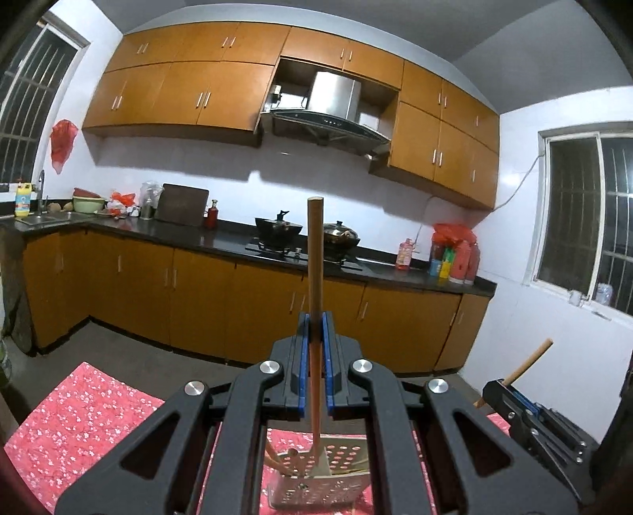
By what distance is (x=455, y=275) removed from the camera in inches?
69.72

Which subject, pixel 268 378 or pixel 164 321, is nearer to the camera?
pixel 268 378

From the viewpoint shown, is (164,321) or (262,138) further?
(262,138)

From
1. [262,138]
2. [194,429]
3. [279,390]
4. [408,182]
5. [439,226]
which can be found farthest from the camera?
[439,226]

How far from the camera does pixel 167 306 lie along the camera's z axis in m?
1.264

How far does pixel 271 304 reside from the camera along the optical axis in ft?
4.452

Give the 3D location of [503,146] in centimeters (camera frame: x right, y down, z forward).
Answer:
(173.0, -102.0, 158.6)

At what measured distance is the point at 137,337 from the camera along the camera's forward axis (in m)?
1.303

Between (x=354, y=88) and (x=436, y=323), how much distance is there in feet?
5.870

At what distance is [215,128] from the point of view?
1357mm

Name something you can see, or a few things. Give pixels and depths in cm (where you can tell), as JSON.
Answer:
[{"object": "perforated utensil holder", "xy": [317, 487]}, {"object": "dark counter", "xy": [178, 234], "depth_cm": 135.1}, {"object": "wooden chopstick", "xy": [315, 258], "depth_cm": 9.6}]

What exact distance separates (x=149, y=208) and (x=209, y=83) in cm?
104.9

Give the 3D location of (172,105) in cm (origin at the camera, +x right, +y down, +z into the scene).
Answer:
(-97.9, -103.5, 121.6)

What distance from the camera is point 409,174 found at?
5.280ft

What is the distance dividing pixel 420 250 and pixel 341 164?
40.23 inches

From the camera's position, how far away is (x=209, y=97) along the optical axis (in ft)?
4.105

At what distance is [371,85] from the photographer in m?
1.456

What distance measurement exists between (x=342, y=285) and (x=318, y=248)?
1.327 metres
